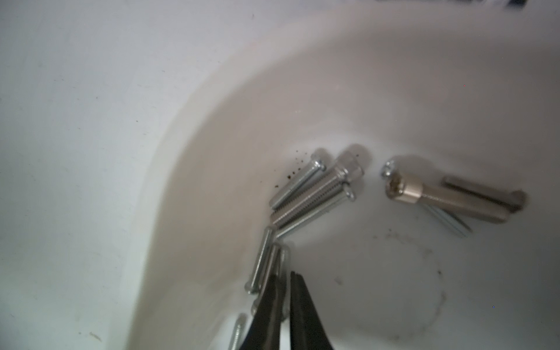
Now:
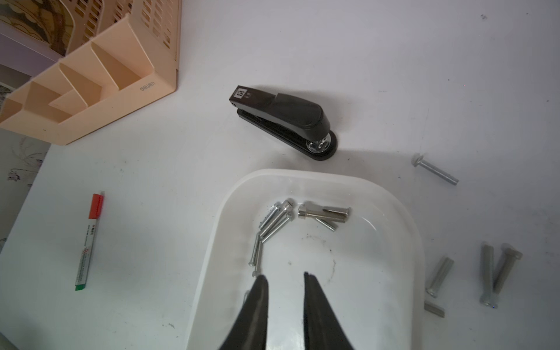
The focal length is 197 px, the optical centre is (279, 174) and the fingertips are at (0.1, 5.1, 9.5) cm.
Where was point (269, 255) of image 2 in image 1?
[294, 261]
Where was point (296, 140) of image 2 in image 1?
out of view
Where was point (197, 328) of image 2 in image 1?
out of view
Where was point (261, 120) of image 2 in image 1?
out of view
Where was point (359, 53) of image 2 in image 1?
out of view
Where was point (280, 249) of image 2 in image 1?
[320, 252]
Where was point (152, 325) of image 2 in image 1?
[65, 332]
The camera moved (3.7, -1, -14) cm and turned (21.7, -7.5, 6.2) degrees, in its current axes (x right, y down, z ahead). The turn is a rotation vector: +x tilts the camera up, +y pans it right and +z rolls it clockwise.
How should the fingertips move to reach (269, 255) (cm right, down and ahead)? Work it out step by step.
Match in image 1: (294, 261)
Lens distortion: small
With the camera's turn undone = (294, 261) rotated by (-21.7, 7.5, -6.2) degrees = (347, 374)
Parallax in y = 374 − 255 = 119 px
Pixels from centre = 374 − 174 = 200 px
Depth = (focal length × move down − pixels from centre × move ahead) / parallax = (197 × (-1) − 200 × (-14)) / 119 = (-197 − (-2800)) / 119 = 2603 / 119 = 21.9 cm
Right of the camera ≈ -1.1 cm
Down from the camera ≈ 8.4 cm
From the fingertips = (right, down, depth) − fingertips = (-1.1, 8.4, 21.9) − (0.1, 5.1, 9.5) = (-1.2, 3.3, 12.4) cm
If I closed now, would that point be between the fingertips? no
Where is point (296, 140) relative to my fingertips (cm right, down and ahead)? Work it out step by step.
Match in image 1: out of view, so can't triangulate
Estimated depth ≈ 24.0 cm
Right of the camera ≈ 2.1 cm
Down from the camera ≈ -3.9 cm
From the fingertips = (right, down, depth) − fingertips = (2.1, -3.9, 24.0) − (0.1, 5.1, 9.5) = (2.0, -9.0, 14.5) cm
If I closed now, would that point be between the fingertips? no
